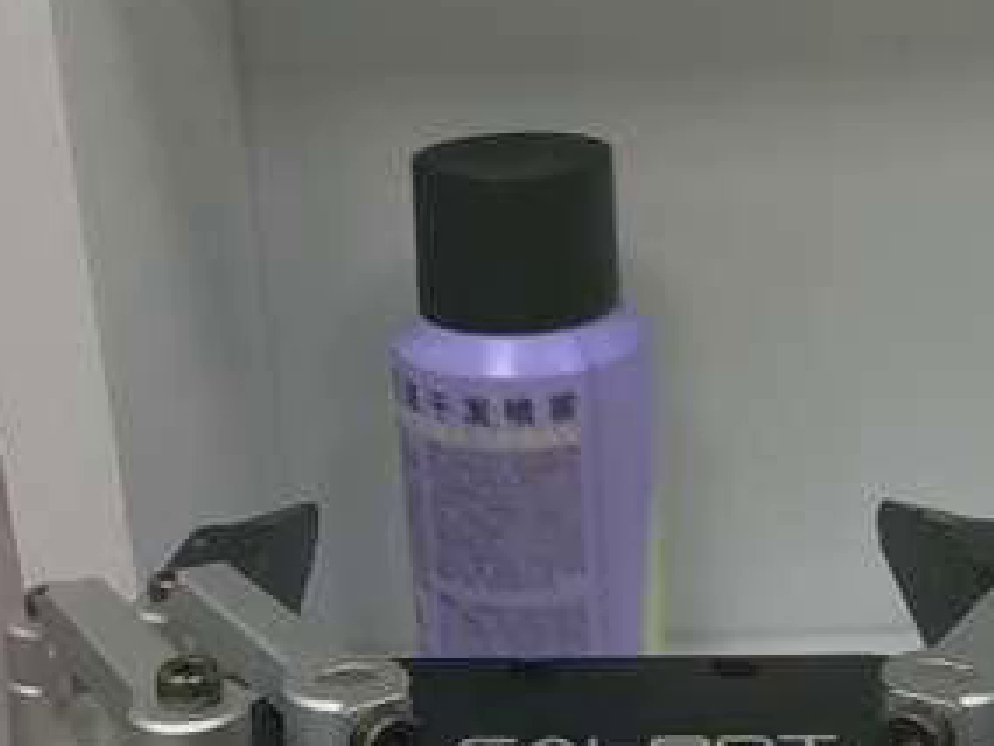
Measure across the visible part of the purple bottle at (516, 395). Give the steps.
True size ≈ 4.0 cm
Edges: (398, 401), (650, 390)
Size in pixels = √((650 − 398)² + (401 − 390)²) = 252 px
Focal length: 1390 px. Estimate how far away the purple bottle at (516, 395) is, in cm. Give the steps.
Depth = focal length × true size ÷ size in pixels = 1390 × 4.0 ÷ 252 = 22.1 cm
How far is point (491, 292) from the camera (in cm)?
21.3
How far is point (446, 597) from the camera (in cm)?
22.7
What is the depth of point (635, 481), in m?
0.221
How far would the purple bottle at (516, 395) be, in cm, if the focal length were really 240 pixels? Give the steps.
Depth = focal length × true size ÷ size in pixels = 240 × 4.0 ÷ 252 = 3.8 cm
